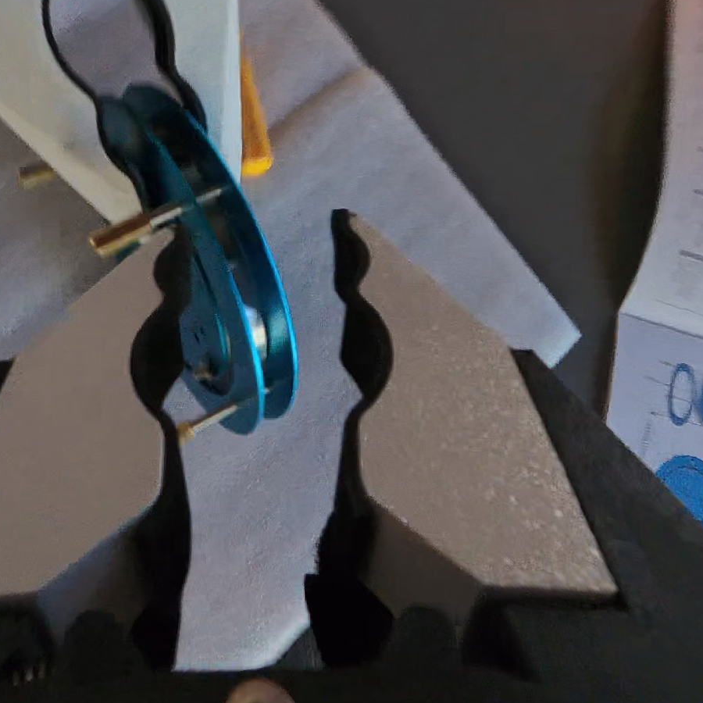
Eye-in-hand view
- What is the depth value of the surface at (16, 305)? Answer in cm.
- 24.4 centimeters.
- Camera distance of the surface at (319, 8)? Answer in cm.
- 29.1 centimeters.
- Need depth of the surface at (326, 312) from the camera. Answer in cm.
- 28.8 centimeters.
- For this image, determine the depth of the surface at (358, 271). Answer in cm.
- 11.7 centimeters.
